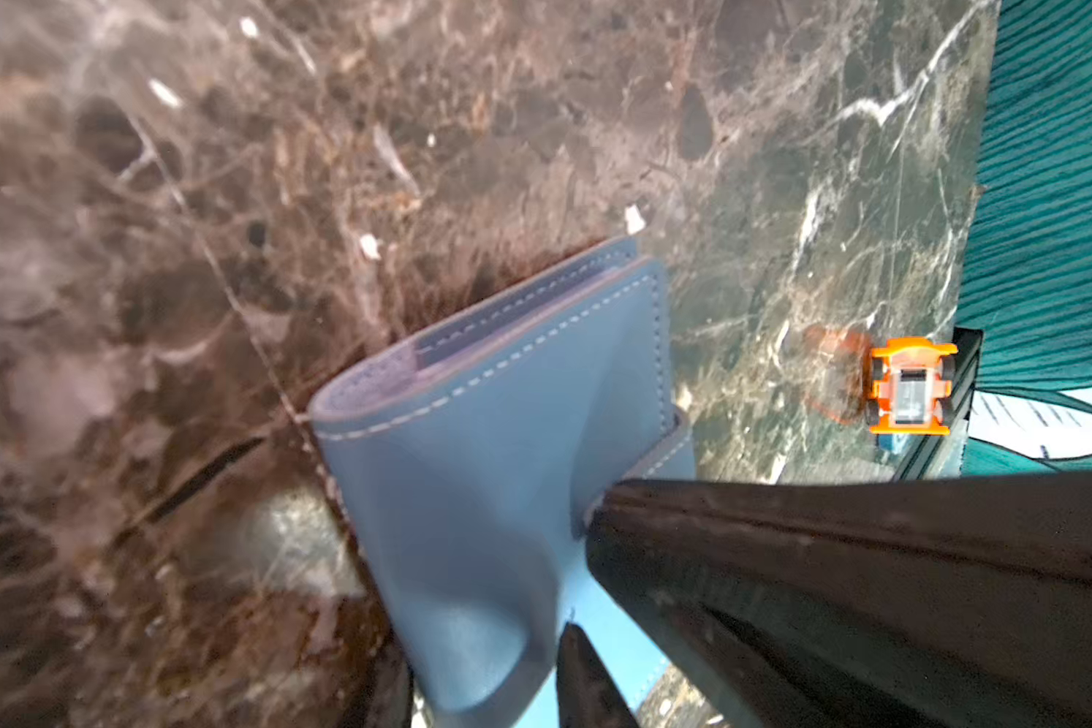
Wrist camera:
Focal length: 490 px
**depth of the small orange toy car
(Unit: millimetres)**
around 224 mm

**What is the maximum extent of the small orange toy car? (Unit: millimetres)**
around 45 mm

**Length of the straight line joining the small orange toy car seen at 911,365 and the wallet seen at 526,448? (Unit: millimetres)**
around 240 mm

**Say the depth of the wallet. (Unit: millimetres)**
around 79 mm

